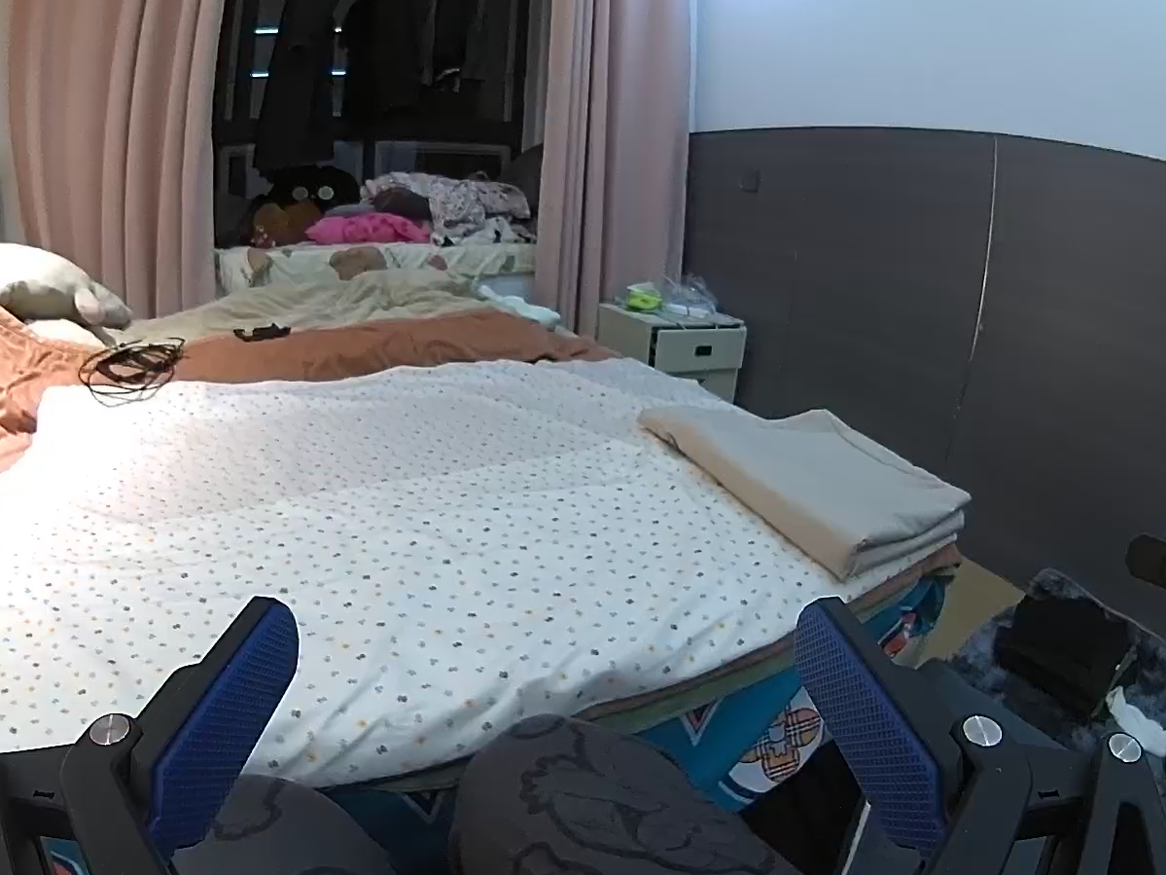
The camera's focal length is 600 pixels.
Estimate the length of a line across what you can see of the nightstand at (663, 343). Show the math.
Physical size ~ 55.7 cm
Opposite edges: (598, 329), (742, 361)
Apparent size = sqrt((742 - 598)**2 + (361 - 329)**2) = 148 px
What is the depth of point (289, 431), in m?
0.928
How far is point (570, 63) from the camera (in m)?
1.883
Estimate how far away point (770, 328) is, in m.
2.055
